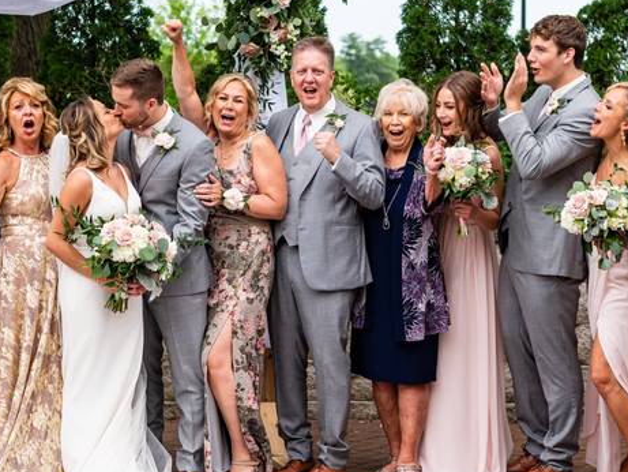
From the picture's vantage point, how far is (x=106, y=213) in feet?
25.0

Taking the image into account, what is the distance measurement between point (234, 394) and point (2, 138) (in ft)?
5.91

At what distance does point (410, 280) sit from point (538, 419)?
1.05 m

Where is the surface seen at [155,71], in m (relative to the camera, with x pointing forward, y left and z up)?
(8.11, 0.83, 0.86)

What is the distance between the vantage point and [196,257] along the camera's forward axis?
806cm

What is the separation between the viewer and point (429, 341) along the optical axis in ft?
26.9

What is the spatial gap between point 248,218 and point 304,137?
0.54 meters

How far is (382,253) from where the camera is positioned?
8183mm

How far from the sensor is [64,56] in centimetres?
1174

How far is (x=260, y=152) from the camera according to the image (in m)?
8.07

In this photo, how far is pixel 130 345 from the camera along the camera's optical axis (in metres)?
7.88

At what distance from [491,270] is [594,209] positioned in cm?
103

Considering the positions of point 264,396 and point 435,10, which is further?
point 435,10

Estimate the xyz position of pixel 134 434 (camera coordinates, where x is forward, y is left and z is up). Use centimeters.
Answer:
(782, 90, -100)

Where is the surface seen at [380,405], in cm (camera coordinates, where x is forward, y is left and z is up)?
(836, -36, -91)

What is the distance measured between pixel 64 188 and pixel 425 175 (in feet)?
6.10

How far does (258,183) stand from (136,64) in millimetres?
886

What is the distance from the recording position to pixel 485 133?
8317 mm

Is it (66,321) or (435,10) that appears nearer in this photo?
(66,321)

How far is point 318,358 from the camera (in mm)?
8220
